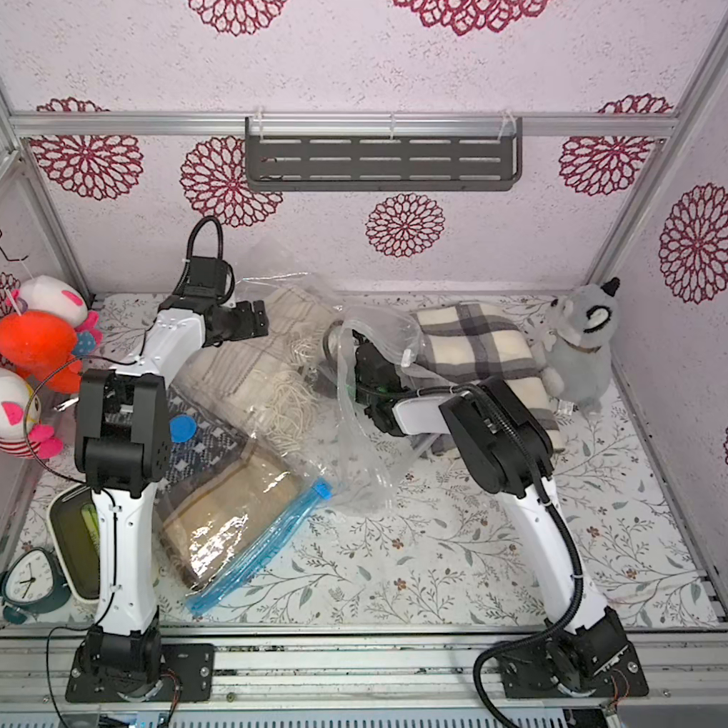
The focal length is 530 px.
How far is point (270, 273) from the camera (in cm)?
122.7
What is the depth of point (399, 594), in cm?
82.5
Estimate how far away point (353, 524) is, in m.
0.897
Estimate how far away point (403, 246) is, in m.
1.197
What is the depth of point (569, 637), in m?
0.663
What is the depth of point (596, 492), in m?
0.933
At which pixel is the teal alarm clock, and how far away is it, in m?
(36, 582), 0.796 m
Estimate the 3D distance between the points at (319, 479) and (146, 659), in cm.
36.1
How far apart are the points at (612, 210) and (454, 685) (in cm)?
94.6
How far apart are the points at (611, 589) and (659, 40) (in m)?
0.878
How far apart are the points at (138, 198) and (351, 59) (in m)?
0.495
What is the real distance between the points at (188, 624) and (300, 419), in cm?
38.0
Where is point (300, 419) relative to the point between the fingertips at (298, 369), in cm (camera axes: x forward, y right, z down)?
-7.0, 0.6, 8.9
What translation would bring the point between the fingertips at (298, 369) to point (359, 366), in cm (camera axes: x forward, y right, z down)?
-15.8, 11.0, -1.3
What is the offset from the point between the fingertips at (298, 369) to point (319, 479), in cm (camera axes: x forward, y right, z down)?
-16.5, 4.2, 17.9
